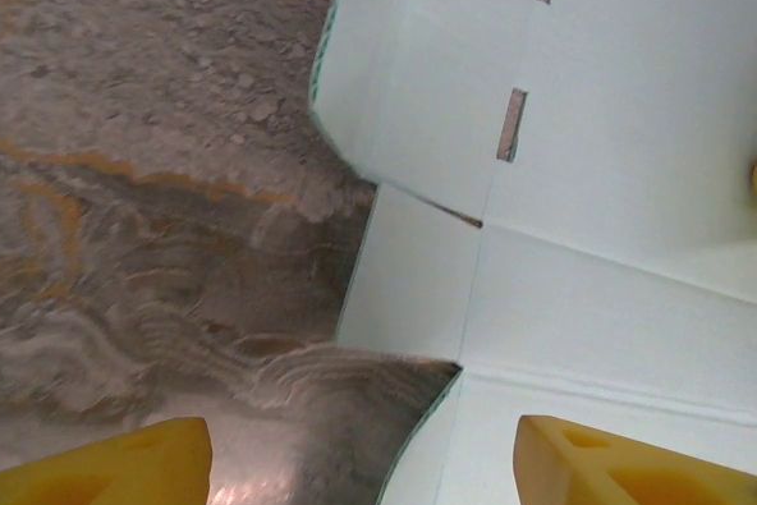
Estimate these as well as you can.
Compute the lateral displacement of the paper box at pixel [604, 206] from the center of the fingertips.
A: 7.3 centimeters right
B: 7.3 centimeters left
A
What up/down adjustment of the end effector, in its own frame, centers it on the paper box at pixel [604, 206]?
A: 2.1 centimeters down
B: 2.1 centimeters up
B
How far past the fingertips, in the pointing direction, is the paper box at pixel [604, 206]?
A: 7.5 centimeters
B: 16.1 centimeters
A
